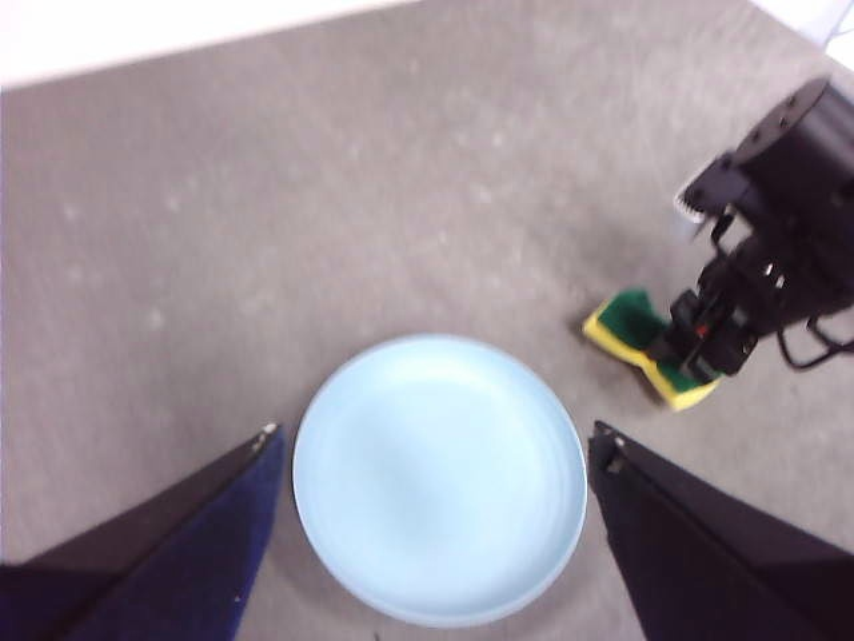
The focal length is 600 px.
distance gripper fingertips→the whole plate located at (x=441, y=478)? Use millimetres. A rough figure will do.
about 313 millimeters
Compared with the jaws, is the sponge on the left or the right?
right
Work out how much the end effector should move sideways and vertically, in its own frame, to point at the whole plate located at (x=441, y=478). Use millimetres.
3 millimeters right / 186 millimeters down
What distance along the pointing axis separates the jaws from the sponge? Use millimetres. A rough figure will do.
about 346 millimeters
